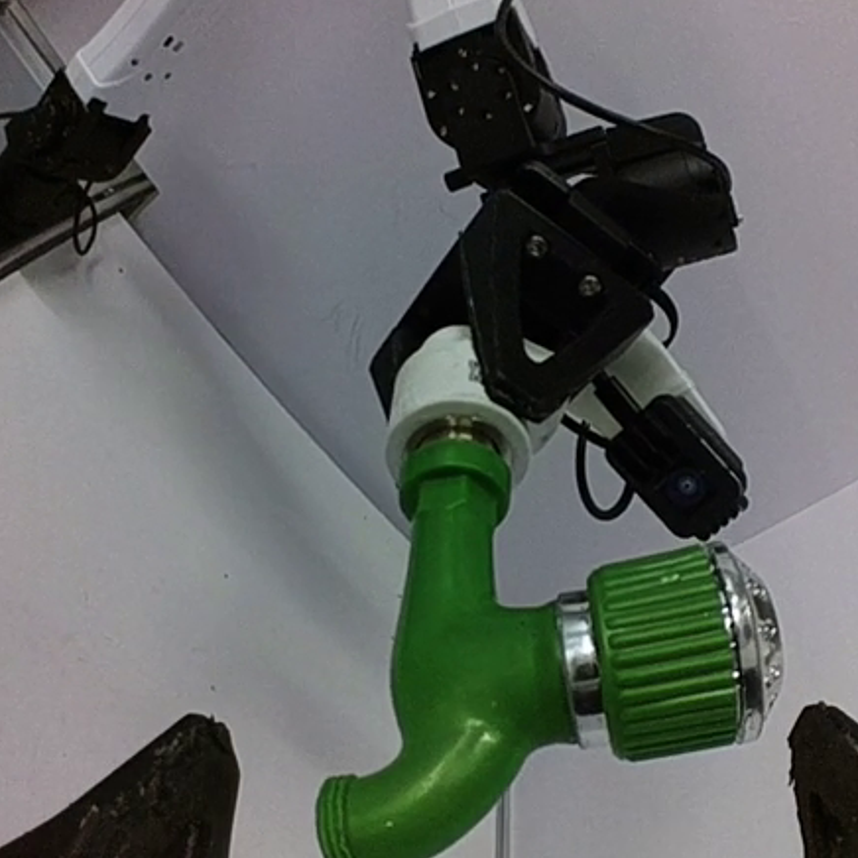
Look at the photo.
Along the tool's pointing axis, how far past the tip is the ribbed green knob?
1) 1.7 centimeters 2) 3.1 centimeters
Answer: 1
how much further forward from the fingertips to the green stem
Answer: 2.1 centimeters
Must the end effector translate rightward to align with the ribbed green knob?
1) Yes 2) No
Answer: 1
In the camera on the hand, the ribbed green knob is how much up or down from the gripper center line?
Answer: Up 1.0 centimeters
